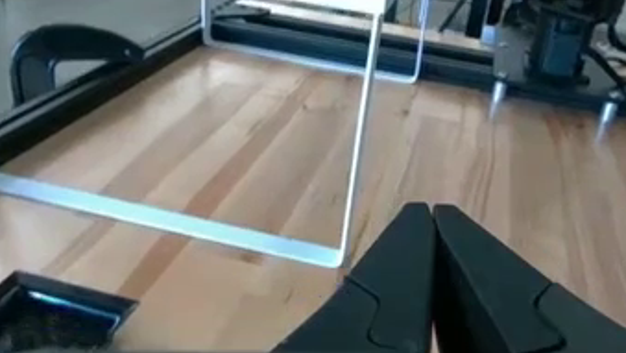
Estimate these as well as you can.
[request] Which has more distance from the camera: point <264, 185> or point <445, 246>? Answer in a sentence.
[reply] Between point <264, 185> and point <445, 246>, the one that lies farther from the camera is point <264, 185>.
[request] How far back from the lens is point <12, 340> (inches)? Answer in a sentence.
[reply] The distance between the camera and point <12, 340> comes out to 10.7 in.
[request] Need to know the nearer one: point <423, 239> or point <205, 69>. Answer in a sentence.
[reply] Between point <423, 239> and point <205, 69>, the one more in the foreground is point <423, 239>.
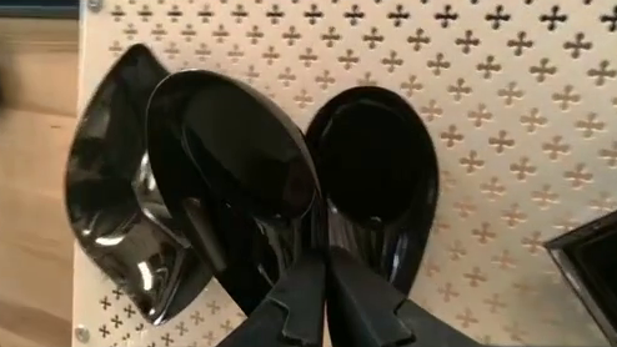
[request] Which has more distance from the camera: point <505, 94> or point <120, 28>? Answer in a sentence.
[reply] Between point <505, 94> and point <120, 28>, the one that lies farther from the camera is point <120, 28>.
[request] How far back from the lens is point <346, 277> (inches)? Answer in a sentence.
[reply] The distance between the camera and point <346, 277> comes out to 3.2 in.
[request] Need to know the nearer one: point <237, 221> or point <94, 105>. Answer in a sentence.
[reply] Between point <237, 221> and point <94, 105>, the one more in the foreground is point <237, 221>.
